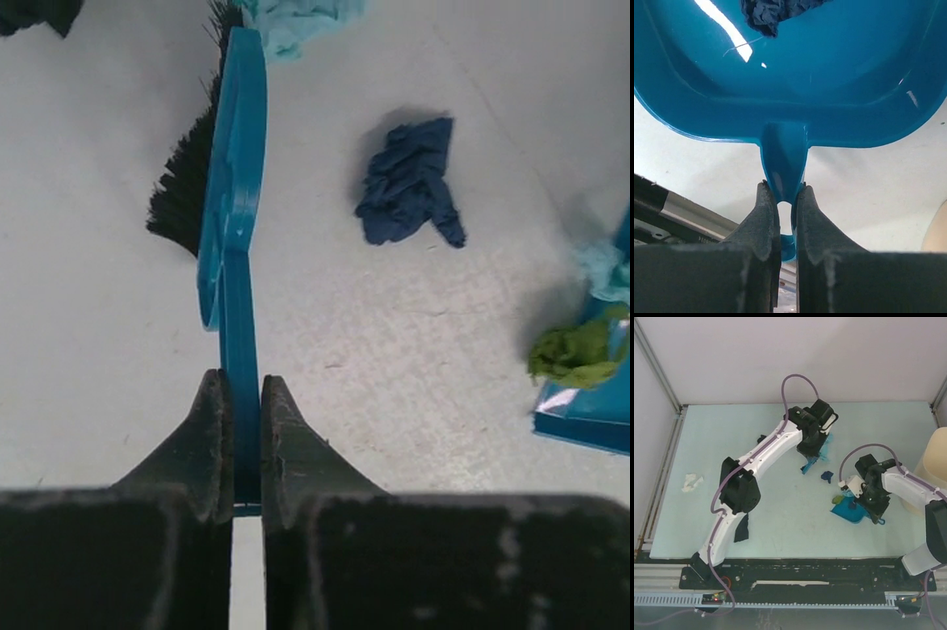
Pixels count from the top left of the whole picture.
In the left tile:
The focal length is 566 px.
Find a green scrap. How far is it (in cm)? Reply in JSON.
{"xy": [575, 353], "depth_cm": 25.2}
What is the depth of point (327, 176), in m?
0.231
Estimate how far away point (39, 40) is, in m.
0.207
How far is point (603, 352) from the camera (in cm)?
24.7
